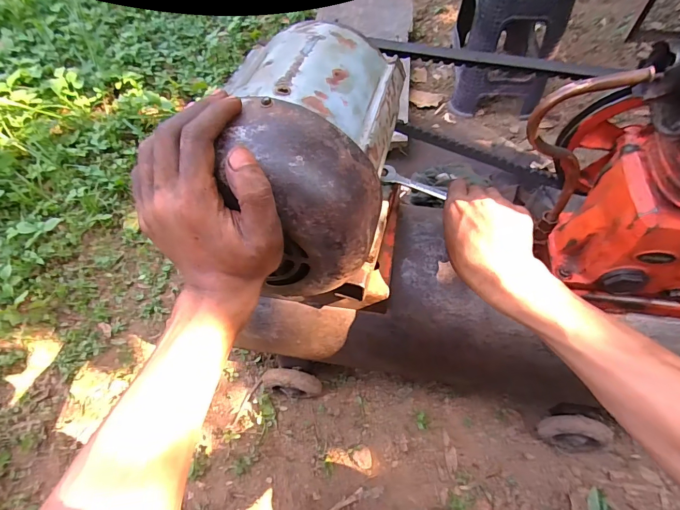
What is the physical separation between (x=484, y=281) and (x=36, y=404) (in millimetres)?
752

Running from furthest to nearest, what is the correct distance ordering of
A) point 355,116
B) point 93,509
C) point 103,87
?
point 103,87 → point 355,116 → point 93,509

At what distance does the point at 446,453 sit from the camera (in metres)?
0.61

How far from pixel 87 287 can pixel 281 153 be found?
72.1 centimetres

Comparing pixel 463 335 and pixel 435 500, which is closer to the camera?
pixel 463 335

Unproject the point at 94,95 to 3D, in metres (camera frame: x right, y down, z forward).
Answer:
(-0.614, -0.398, 0.971)

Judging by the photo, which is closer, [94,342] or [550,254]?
[550,254]

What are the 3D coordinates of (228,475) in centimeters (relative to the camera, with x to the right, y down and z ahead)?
(-17.1, 33.9, 59.6)

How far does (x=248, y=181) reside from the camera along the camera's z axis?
216 millimetres

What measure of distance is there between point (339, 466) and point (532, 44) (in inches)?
46.20

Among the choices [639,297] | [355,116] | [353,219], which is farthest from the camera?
[639,297]

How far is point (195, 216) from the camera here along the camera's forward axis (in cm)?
22.7

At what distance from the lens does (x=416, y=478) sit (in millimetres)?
589

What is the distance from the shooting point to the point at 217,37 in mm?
1111

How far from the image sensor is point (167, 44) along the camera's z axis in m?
1.11

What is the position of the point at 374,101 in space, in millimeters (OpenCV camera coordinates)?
(28, -126, 318)

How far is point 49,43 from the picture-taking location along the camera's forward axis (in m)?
1.03

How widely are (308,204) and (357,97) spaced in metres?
0.12

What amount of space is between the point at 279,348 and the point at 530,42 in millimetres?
1112

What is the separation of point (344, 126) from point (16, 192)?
86.7 cm

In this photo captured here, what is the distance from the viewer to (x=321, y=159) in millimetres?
249

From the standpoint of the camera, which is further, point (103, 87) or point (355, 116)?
point (103, 87)

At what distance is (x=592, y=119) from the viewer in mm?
410
